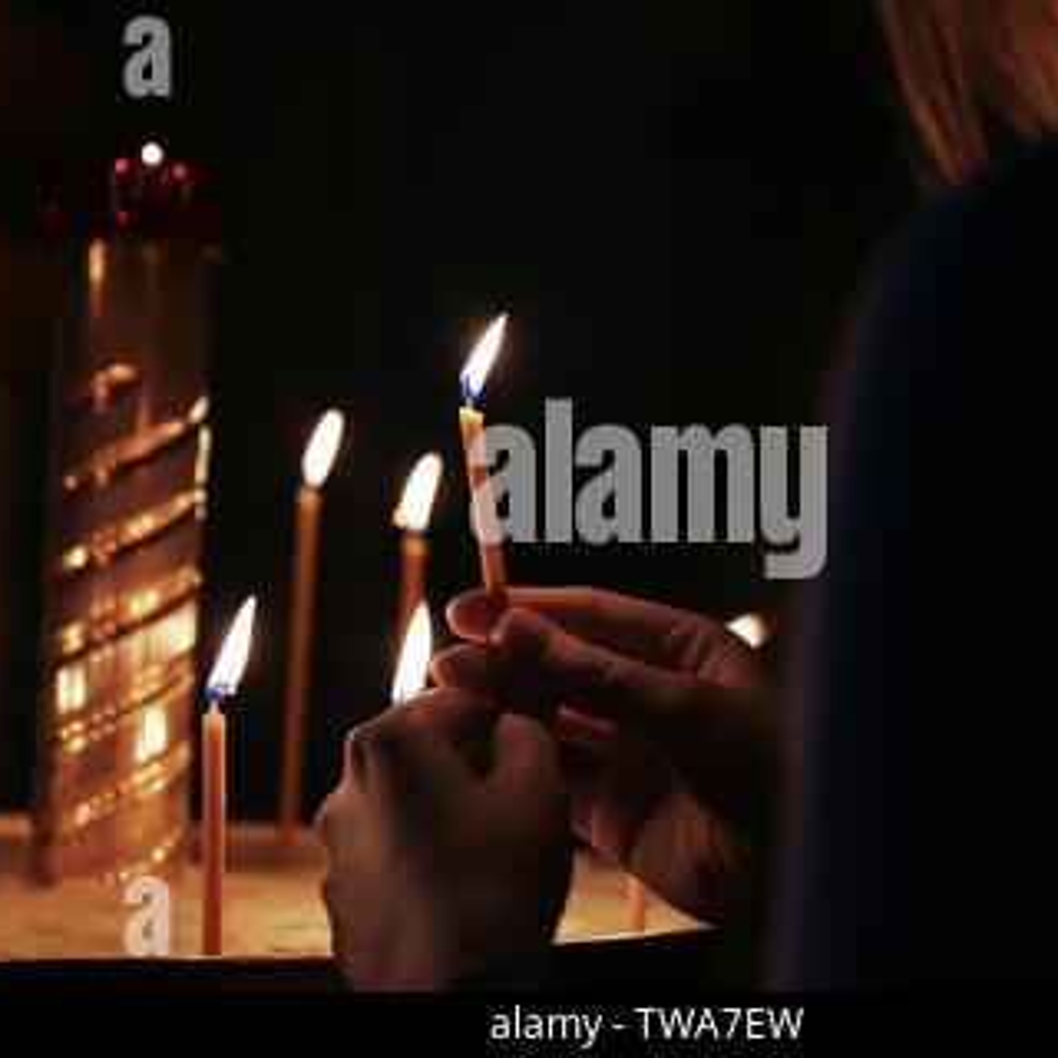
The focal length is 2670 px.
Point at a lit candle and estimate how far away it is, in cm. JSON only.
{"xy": [302, 619], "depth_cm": 107.3}
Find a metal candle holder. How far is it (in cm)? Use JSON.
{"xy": [127, 514], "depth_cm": 96.0}
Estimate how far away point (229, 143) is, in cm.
138.9
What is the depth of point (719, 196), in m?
1.42
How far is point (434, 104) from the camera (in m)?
1.45
